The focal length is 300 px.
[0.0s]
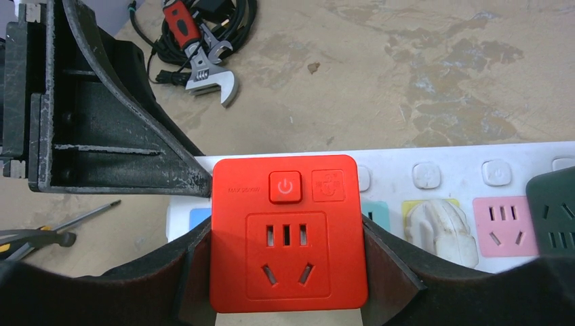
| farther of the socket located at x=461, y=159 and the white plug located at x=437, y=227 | the socket |
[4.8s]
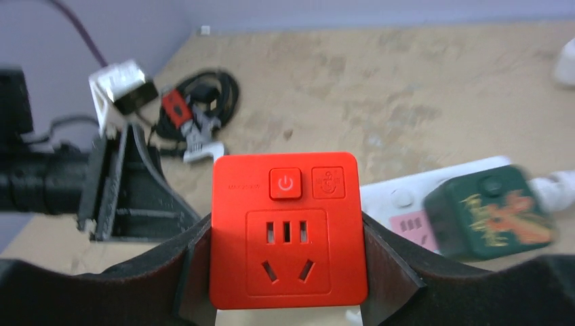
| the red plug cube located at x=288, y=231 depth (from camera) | 0.11 m |
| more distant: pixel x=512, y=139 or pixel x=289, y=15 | pixel x=289, y=15 |
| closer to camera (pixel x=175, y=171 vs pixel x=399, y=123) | pixel x=399, y=123 |
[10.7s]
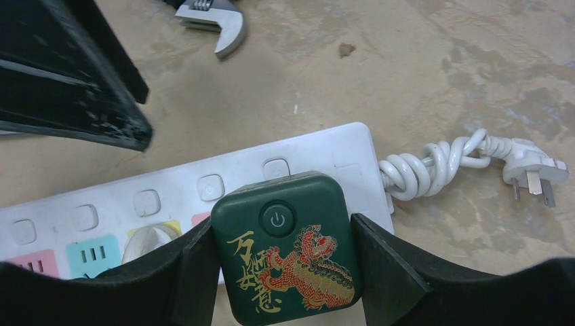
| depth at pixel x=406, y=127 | 0.23 m |
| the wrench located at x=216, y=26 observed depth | 0.28 m |
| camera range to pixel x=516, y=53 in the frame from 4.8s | 0.38 m |
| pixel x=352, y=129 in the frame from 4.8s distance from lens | 0.39 m |
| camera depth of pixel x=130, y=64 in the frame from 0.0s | 0.20 m |
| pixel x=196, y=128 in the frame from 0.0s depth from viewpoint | 0.36 m |
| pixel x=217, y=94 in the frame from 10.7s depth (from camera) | 0.26 m |
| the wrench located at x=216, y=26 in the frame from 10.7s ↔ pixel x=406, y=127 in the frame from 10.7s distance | 0.20 m |
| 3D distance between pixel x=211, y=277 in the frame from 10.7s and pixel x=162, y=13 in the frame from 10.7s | 0.29 m |
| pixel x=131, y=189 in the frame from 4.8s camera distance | 0.24 m |
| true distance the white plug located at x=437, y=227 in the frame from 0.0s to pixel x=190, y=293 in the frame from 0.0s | 0.12 m |
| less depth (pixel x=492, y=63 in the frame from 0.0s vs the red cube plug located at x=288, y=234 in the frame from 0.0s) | the red cube plug located at x=288, y=234 in the frame from 0.0s |
